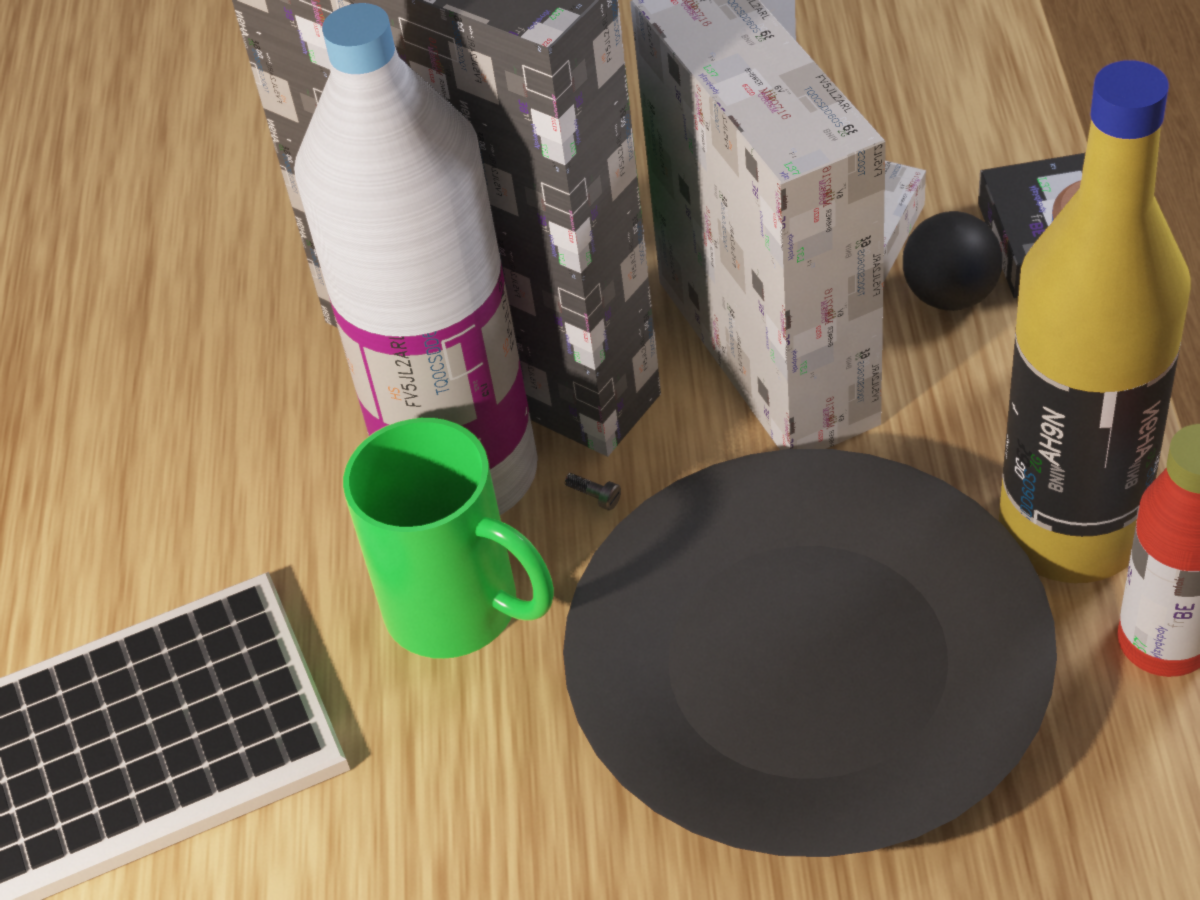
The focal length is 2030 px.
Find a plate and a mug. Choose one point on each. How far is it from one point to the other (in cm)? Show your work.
Plate: at (810, 652), depth ≈ 103.3 cm
Mug: at (449, 559), depth ≈ 99.6 cm
Difference across the image ≈ 18.7 cm
Depth difference = 103.3 - 99.6 = 3.7 cm
Straight-line distance = sqrt(difference across the image^2 + depth difference^2) = sqrt(18.7^2 + 3.7^2) = 19.1 cm
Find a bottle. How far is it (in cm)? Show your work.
Location: (412, 250)
Edge pixels: (324, 278), (497, 245)
Apparent size = sqrt((497 - 324)^2 + (278 - 245)^2) = 176 px
Real size ≈ 8.5 cm
Depth = focal length * real size / apparent size = 2030 * 8.5 / 176 = 98.0 cm
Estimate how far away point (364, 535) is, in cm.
99.5
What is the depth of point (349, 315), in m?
0.998
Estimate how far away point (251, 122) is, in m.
1.346
